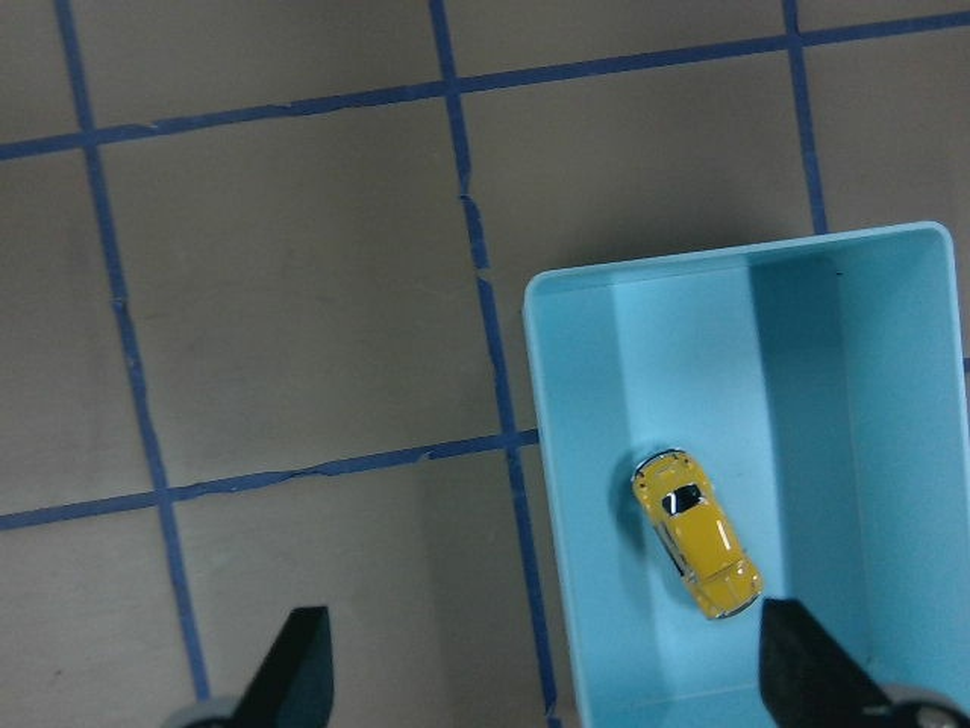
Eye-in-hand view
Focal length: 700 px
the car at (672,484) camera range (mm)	458
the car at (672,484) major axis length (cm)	11.8
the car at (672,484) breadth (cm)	4.4
